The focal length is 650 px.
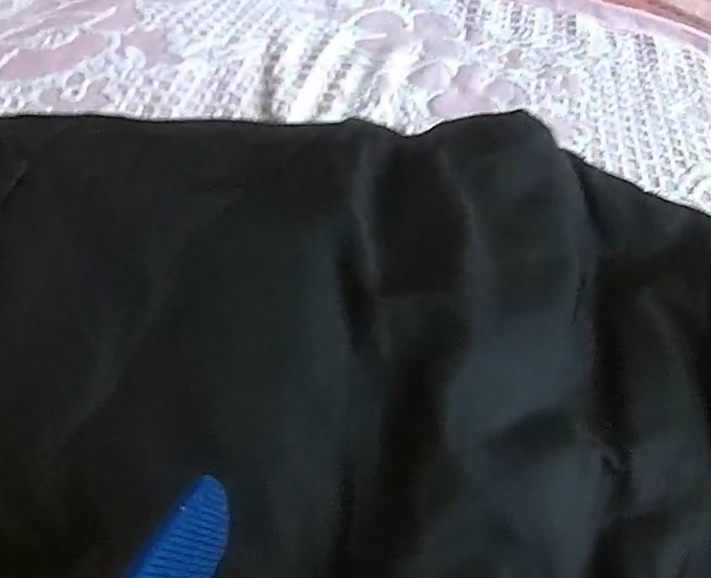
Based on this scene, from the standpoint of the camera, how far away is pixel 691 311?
21.4 centimetres

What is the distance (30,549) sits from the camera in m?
0.152

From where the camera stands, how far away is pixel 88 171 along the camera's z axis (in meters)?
0.225

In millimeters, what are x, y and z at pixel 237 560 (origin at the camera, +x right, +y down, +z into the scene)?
(-32, 68, 152)

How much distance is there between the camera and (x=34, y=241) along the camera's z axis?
0.670 feet

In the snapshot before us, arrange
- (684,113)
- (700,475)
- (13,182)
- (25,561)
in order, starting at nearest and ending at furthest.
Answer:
(25,561) < (700,475) < (13,182) < (684,113)

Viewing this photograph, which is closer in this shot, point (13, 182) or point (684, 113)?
point (13, 182)

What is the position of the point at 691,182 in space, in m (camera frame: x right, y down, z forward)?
(0.194, -0.063, 0.335)

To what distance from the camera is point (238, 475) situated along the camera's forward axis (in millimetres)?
164

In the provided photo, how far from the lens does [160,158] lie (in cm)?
23.2

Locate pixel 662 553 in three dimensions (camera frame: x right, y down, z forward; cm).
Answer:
(8.8, 8.0, 16.3)

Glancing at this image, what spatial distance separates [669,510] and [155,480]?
15.0 centimetres

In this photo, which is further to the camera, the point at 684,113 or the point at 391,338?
the point at 684,113

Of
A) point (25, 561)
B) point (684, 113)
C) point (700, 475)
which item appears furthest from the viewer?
point (684, 113)

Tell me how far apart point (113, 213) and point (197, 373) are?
71mm

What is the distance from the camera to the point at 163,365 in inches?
7.11

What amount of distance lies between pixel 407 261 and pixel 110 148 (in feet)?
0.410

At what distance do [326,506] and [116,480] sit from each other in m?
0.058

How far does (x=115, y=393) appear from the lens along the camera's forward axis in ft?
0.575

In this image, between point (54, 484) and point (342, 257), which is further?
point (342, 257)

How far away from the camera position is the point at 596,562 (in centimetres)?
16.2

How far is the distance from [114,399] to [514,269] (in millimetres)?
137
